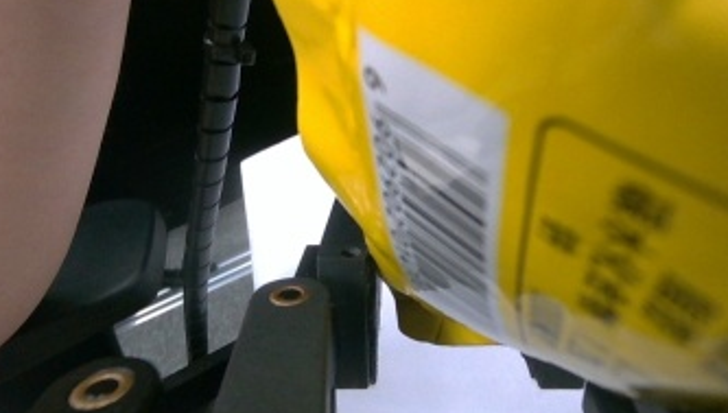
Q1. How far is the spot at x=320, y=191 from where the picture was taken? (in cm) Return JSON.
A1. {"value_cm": 32.3}

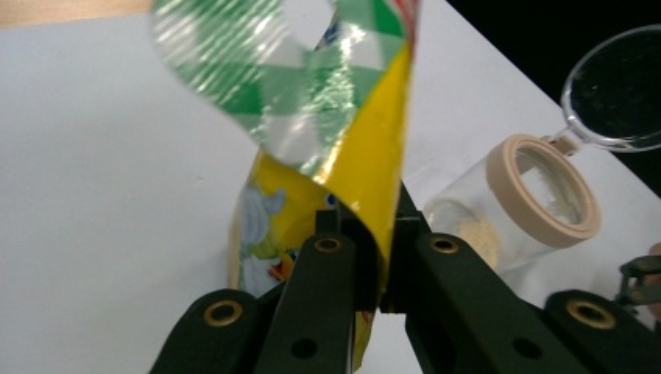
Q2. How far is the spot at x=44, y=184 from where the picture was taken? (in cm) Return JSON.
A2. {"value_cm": 18.9}

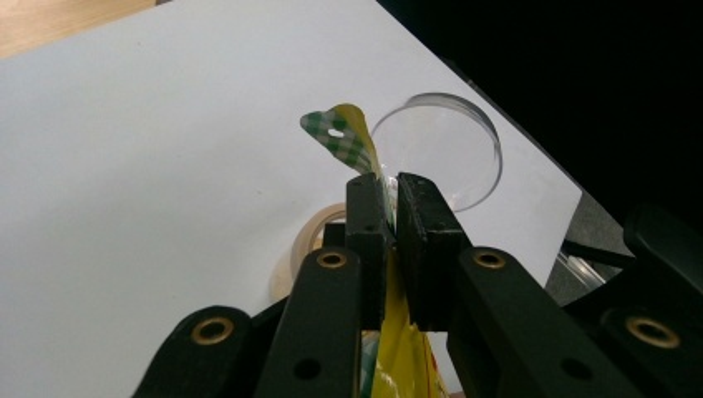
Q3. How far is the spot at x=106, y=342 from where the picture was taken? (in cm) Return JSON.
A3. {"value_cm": 23.8}

